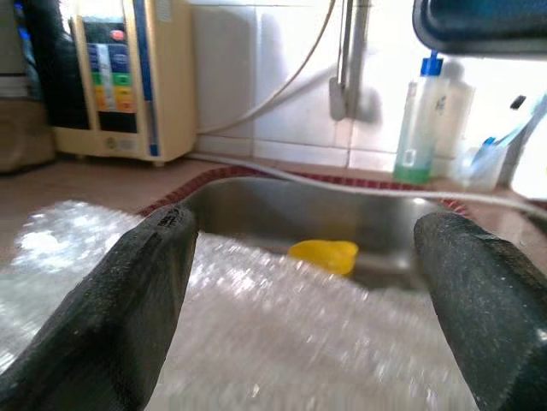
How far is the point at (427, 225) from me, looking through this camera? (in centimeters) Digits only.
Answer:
9.7
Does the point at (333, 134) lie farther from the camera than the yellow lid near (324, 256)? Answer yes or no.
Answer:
yes
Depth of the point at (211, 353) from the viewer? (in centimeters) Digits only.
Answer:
19.8
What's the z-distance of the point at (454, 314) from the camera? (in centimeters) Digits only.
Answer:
8.0
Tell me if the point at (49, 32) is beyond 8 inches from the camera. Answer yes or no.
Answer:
yes
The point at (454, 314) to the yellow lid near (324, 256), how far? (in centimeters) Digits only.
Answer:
47.4
